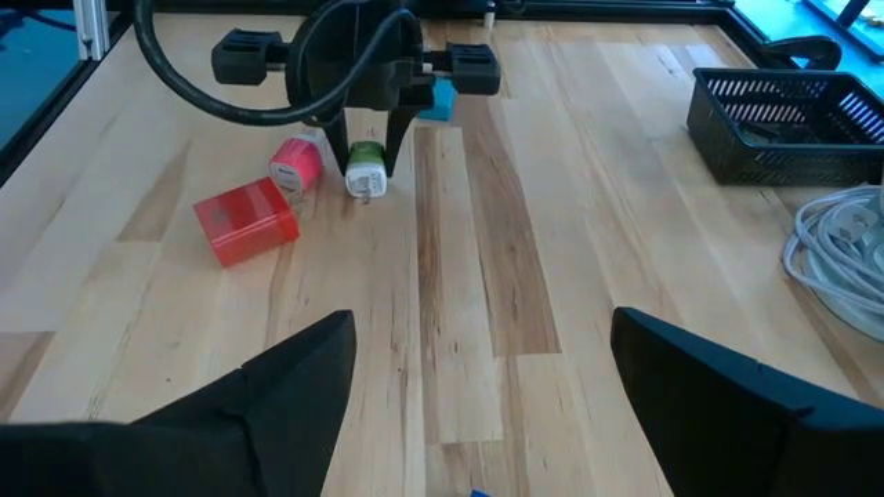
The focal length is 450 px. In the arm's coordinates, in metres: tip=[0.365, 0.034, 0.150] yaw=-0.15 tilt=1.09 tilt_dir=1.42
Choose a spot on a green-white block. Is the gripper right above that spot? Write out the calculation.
Green-white block: at (365, 167)
Spot straight below the gripper: (468, 490)
Error right in the picture ≈ -0.074 m
Error up in the picture ≈ 0.206 m
Picture right, in the arm's axes = (cos(yaw), sin(yaw)) = (cos(-0.15), sin(-0.15)) = (0.989, -0.149)
Picture up, in the arm's axes = (-sin(yaw), cos(yaw)) = (0.149, 0.989)
Move = error right × picture right + error up × picture up = -0.074 × (0.989, -0.149) + 0.206 × (0.149, 0.989) = (-0.042, 0.215) m
Goal = tip + move = (0.365, 0.034) + (-0.042, 0.215) = (0.323, 0.249) m
Length of the move = √((-0.042)² + 0.215²) = 0.219 m
Lined up (within 0.02 m)? 0.219 ≥ 0.02, so no
